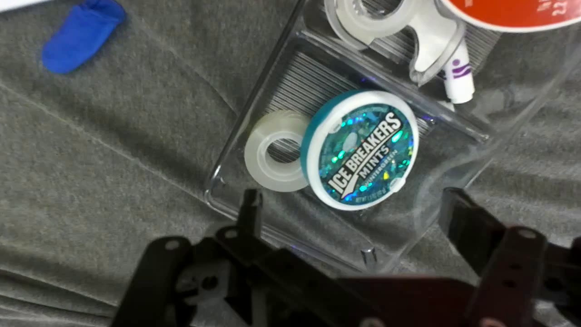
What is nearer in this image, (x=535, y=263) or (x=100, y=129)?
(x=535, y=263)

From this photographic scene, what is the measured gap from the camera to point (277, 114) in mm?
237

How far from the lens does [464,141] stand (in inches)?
9.50

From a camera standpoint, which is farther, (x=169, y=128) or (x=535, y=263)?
(x=169, y=128)

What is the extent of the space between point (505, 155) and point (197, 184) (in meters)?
0.23

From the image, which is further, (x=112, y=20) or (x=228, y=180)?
(x=228, y=180)

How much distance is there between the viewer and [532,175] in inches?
9.86

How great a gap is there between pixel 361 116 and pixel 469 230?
0.330 ft

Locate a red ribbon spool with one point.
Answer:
[522, 11]

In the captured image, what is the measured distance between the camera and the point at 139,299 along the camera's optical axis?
0.279ft

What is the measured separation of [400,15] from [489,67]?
0.235ft

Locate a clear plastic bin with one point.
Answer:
(304, 81)

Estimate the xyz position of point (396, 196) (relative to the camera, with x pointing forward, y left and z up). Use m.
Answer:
(0.261, -0.083, -0.025)

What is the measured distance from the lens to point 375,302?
0.08 m

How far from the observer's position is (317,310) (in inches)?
2.88

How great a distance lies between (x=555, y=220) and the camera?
0.26 m

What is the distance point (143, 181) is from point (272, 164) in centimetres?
10.6

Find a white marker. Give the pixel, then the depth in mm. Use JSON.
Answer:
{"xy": [460, 77], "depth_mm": 218}

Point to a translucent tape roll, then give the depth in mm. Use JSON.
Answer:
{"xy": [276, 165], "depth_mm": 251}

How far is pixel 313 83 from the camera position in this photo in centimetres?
22.9

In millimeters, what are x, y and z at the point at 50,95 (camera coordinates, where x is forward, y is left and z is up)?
(241, 173, 50)
